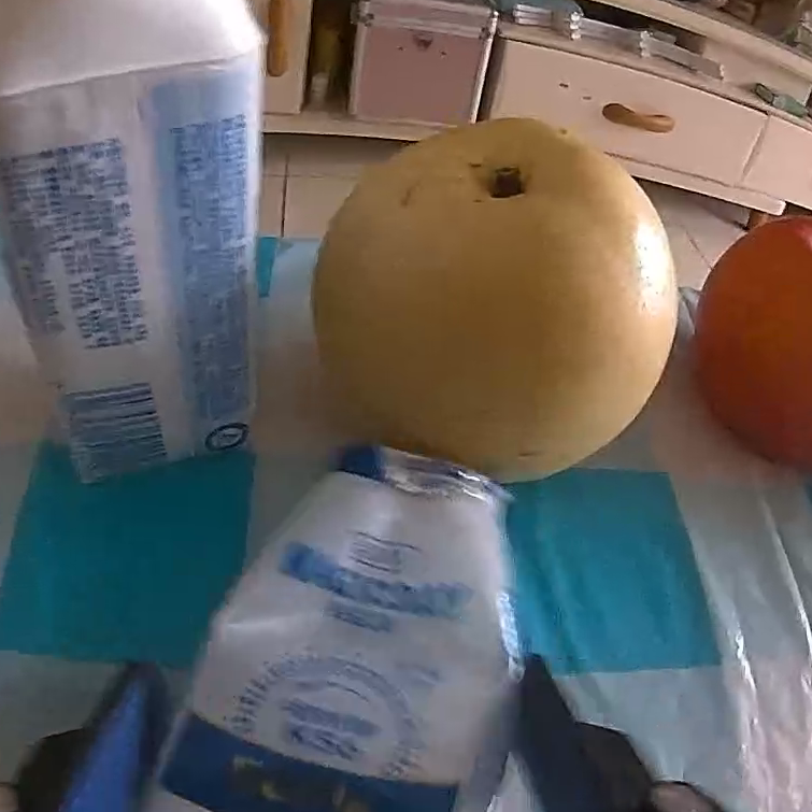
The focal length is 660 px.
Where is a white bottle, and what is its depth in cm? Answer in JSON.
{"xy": [115, 41], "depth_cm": 7.0}
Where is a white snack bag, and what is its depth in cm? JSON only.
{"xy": [336, 750], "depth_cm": 9.9}
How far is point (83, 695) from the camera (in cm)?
12.0
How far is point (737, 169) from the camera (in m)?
1.010
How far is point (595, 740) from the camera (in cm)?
8.7
